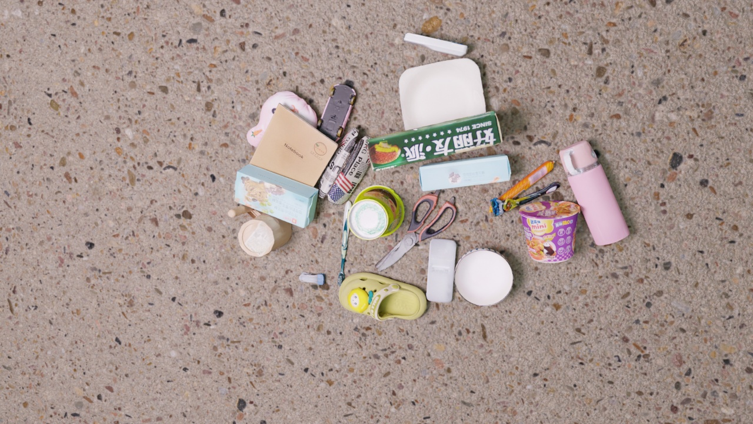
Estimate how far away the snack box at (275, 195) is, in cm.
113.6
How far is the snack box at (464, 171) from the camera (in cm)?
106.8
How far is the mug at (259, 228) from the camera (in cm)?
114.8
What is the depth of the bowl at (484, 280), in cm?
109.8
